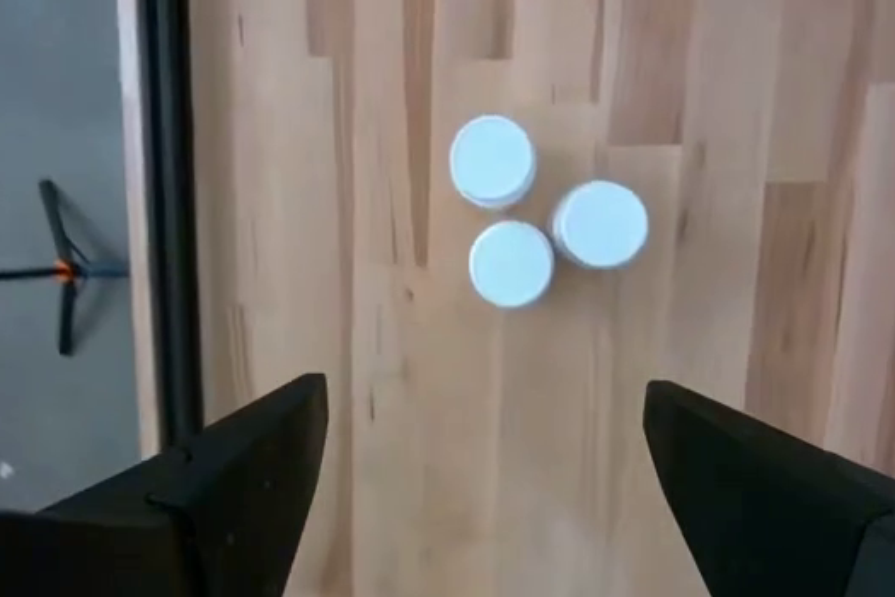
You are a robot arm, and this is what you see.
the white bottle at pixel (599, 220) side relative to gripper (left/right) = right
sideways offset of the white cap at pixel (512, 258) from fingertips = right: 1.9 cm
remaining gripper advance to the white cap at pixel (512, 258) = 13.9 cm
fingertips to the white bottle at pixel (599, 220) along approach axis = 13.9 cm
